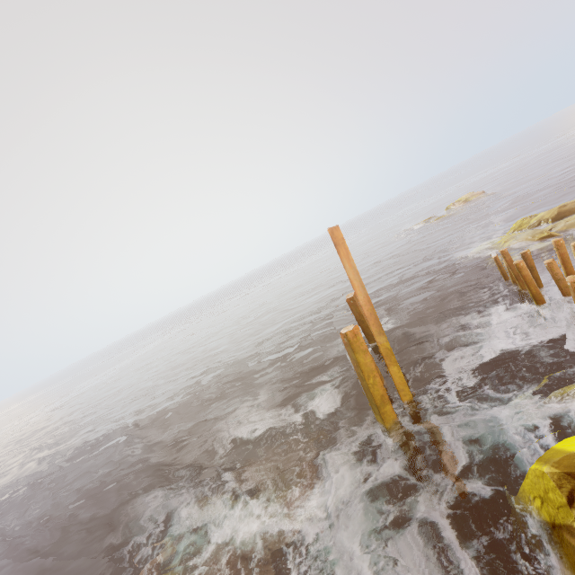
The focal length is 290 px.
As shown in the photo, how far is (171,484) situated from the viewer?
1134 centimetres

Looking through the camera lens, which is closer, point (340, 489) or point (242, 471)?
point (340, 489)

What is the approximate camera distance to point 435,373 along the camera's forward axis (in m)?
9.87

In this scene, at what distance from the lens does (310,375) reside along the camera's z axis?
14344 mm

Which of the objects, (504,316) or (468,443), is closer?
(468,443)

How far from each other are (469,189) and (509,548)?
69.4 metres

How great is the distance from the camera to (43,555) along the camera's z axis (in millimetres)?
11031

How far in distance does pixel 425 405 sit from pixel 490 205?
107 feet

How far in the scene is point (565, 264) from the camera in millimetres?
8391

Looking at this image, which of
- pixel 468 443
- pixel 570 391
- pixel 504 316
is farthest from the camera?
pixel 504 316

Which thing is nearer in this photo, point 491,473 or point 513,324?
point 491,473

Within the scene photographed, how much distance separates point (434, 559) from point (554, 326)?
25.7ft

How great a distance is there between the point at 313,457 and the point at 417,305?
1084cm

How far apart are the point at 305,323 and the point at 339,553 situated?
18.1m

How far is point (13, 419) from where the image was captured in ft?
249

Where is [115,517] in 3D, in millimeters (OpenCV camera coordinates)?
(-6616, 8861, 11055)

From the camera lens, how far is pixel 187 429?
15469 millimetres

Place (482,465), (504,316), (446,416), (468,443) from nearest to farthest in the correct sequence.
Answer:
(482,465) → (468,443) → (446,416) → (504,316)

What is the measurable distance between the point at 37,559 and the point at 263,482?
10.4m

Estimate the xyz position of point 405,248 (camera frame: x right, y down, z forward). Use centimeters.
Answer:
(1369, -453, 3331)

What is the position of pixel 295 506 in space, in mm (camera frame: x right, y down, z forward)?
(182, 5214, 6852)

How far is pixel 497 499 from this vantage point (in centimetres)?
549

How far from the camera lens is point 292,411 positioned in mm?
12078
